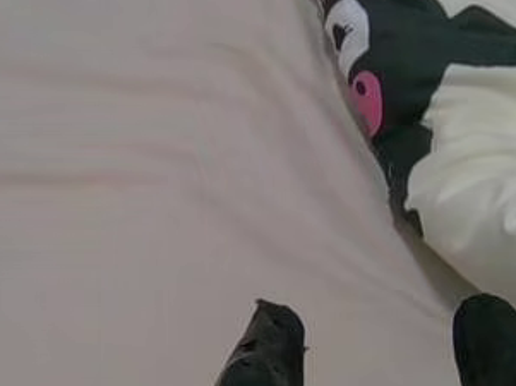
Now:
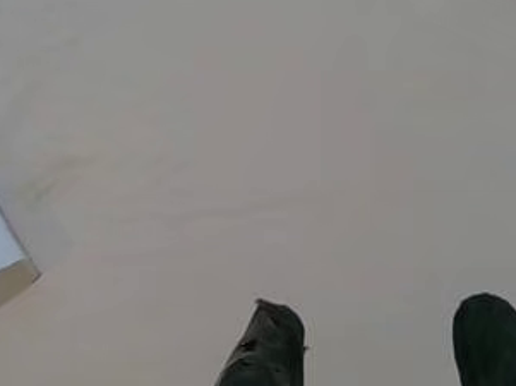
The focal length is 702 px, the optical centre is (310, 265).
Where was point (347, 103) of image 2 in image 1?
[195, 385]
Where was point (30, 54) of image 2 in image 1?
out of view
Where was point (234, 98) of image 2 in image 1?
[110, 374]
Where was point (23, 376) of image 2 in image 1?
out of view
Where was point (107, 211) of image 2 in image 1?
out of view
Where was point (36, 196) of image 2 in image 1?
out of view
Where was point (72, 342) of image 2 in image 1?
out of view
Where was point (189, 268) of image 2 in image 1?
out of view
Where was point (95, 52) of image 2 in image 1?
out of view
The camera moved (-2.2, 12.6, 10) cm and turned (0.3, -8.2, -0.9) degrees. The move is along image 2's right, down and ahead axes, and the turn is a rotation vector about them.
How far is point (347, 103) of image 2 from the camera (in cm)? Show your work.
Same point in image 1: (195, 385)
Lens distortion: small
Corrected for the turn = (195, 385) rotated by (-0.3, 8.2, 0.9) degrees = (295, 386)
Shift in y = 386 − 103 = 283 px
Pixels from centre = 386 − 265 = 121 px
Depth = (focal length × move down − pixels from centre × move ahead) ÷ shift = (702 × 12.6 − 121 × 10) ÷ 283 = (8845.2 − 1210) ÷ 283 = 7635.2 ÷ 283 = 27.0 cm
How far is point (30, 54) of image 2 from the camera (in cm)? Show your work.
Same point in image 1: out of view, so can't triangulate
Depth by eye ≈ 32.6 cm
